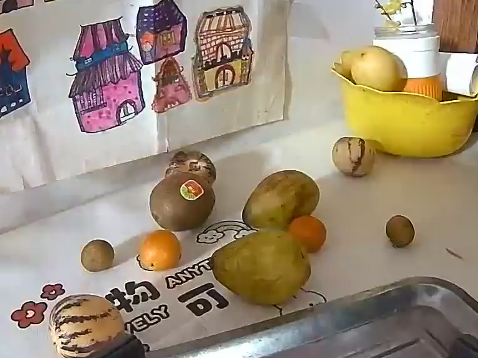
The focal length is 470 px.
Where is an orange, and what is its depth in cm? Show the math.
Pixel: (313, 231)
Opposite edges: (296, 218), (323, 244)
Span in the image = √((323 - 296)² + (244 - 218)²) = 37 px
Actual span ≈ 3.3 cm
Distance from the camera = focal length × actual span / span in the image = 470 × 3.3 / 37 = 41.9 cm
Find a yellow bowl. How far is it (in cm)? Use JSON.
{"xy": [403, 123], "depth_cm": 52.8}
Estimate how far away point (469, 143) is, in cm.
62.5
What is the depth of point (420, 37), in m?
0.511
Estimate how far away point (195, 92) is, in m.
0.502
